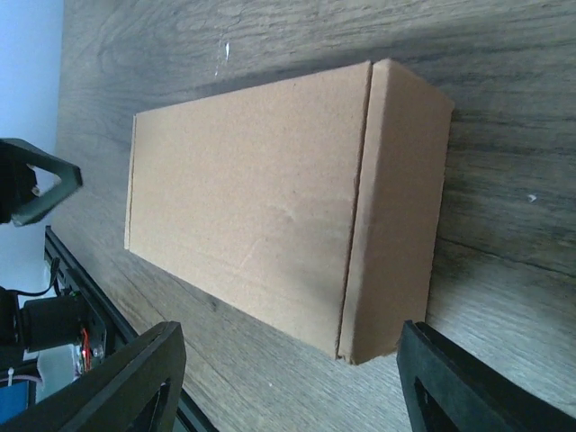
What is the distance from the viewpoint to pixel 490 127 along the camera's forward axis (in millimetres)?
123

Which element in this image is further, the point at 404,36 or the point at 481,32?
the point at 404,36

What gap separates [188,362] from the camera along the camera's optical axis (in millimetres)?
278

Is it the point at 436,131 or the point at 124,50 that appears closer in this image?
the point at 436,131

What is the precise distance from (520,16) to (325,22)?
9.0cm

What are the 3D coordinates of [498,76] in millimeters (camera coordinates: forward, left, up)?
(122, -74, 49)

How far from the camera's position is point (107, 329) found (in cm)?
38.6

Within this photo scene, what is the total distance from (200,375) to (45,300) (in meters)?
0.286

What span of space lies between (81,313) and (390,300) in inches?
17.49

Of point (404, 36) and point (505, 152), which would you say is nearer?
point (505, 152)

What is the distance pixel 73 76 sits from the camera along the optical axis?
0.530m

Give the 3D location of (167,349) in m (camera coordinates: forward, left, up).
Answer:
(0.087, 0.030, -0.033)

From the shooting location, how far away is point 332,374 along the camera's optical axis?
0.175 metres

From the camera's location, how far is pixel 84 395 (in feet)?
0.189

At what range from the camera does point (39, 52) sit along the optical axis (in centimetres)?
60.4

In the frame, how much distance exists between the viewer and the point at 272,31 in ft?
0.676
